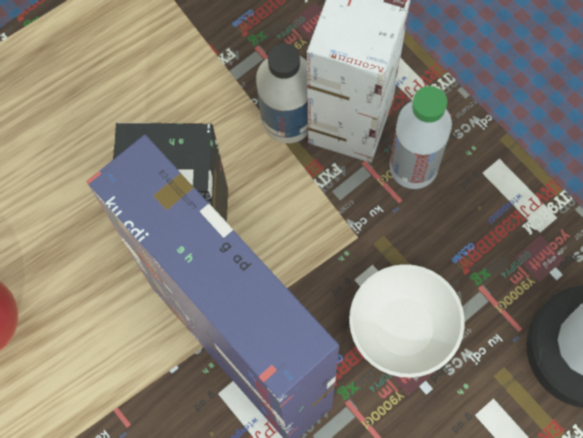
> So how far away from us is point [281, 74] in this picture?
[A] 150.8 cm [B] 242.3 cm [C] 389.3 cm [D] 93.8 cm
D
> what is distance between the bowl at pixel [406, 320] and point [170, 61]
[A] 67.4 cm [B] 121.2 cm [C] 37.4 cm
C
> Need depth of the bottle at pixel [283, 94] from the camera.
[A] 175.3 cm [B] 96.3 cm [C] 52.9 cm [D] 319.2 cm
B
